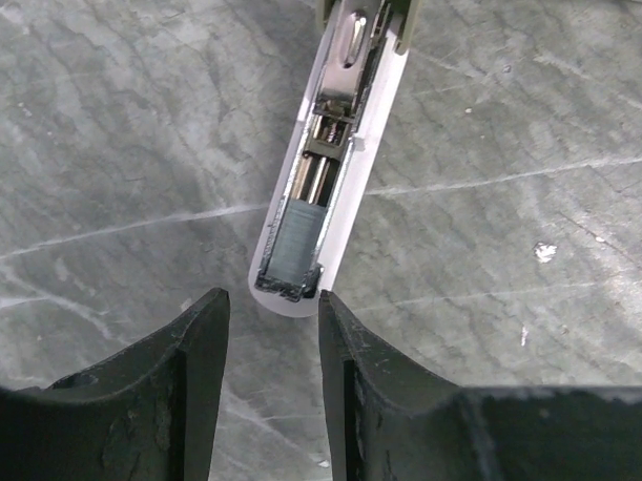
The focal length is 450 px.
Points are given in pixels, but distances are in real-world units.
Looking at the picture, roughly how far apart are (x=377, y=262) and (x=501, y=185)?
50 mm

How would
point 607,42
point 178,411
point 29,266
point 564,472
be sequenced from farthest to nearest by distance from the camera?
point 29,266, point 607,42, point 178,411, point 564,472

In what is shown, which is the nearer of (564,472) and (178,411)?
(564,472)

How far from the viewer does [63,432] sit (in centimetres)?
4.4

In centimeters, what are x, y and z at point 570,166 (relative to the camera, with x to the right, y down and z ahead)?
(8.4, -2.5, 15.9)

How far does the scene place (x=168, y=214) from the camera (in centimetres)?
17.2

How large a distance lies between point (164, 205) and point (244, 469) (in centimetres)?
10.7

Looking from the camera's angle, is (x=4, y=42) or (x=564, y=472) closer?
(x=564, y=472)

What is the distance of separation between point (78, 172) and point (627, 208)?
0.661 ft

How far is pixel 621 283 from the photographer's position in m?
0.16

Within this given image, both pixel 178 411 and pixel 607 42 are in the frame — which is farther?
pixel 607 42

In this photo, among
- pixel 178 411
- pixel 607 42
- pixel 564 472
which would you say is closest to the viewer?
pixel 564 472

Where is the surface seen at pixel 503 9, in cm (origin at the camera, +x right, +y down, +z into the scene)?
(6.3, -7.9, 16.0)

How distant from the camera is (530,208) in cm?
16.1

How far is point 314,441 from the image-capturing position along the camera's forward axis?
0.17m

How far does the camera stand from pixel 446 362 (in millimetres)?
164

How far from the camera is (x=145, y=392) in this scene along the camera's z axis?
67 mm

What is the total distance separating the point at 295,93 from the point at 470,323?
10.4 cm

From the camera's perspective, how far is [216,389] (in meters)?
0.13

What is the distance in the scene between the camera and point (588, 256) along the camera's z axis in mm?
159

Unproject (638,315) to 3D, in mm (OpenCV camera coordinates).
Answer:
(107, 25, 158)

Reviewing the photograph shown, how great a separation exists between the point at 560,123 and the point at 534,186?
23 mm

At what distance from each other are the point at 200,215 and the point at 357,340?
0.313 feet
